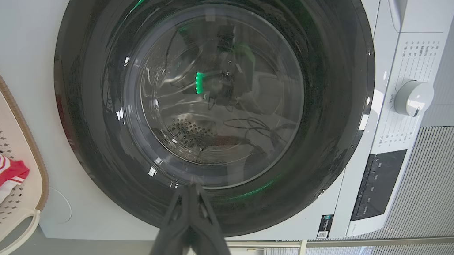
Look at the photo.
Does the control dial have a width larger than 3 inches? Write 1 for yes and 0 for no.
0
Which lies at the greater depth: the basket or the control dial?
The basket
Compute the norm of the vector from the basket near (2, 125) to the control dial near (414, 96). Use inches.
24.3 inches
